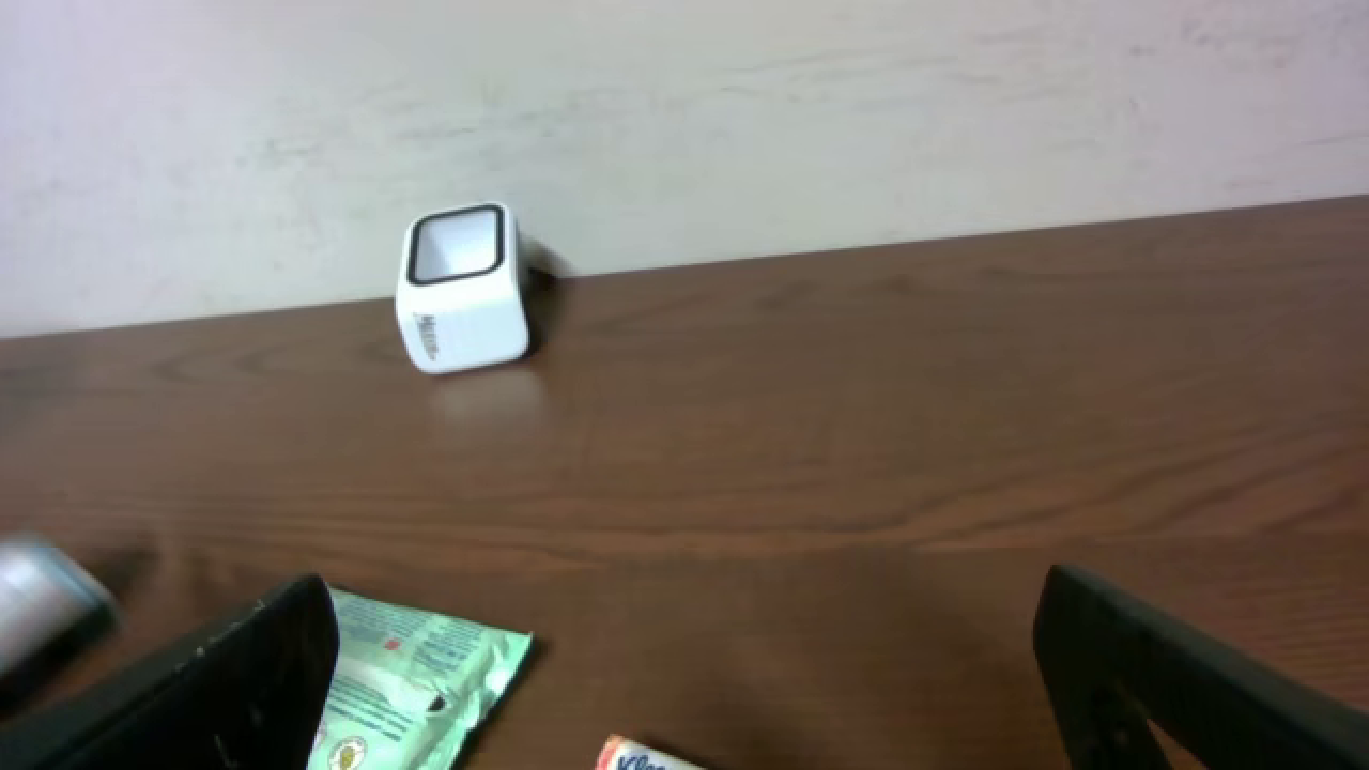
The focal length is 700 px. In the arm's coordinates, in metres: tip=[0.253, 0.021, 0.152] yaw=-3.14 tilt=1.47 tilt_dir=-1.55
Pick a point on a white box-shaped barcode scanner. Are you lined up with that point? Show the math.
White box-shaped barcode scanner: at (458, 296)
Going straight down, the gripper lands: below the picture
Error right in the picture ≈ -0.169 m
Error up in the picture ≈ 0.371 m
Picture right, in the arm's axes = (cos(yaw), sin(yaw)) = (cos(-3.14), sin(-3.14)) = (-1.000, -0.002)
Picture up, in the arm's axes = (-sin(yaw), cos(yaw)) = (0.002, -1.000)
Move = error right × picture right + error up × picture up = -0.169 × (-1.000, -0.002) + 0.371 × (0.002, -1.000) = (0.170, -0.371) m
New position = tip + move = (0.253, 0.021) + (0.170, -0.371) = (0.423, -0.350) m
Length of the move = √(0.170² + (-0.371)²) = 0.408 m
Lined up (within 0.02 m)? 0.408 ≥ 0.02, so no
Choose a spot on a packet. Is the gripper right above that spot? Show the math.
Packet: at (424, 670)
Going straight down, the gripper lands: below the picture
Error right in the picture ≈ -0.119 m
Error up in the picture ≈ 0.103 m
Picture right, in the arm's axes = (cos(yaw), sin(yaw)) = (cos(-3.14), sin(-3.14)) = (-1.000, -0.002)
Picture up, in the arm's axes = (-sin(yaw), cos(yaw)) = (0.002, -1.000)
Move = error right × picture right + error up × picture up = -0.119 × (-1.000, -0.002) + 0.103 × (0.002, -1.000) = (0.119, -0.103) m
New position = tip + move = (0.253, 0.021) + (0.119, -0.103) = (0.372, -0.082) m
Length of the move = √(0.119² + (-0.103)²) = 0.157 m
Lined up (within 0.02 m)? 0.157 ≥ 0.02, so no
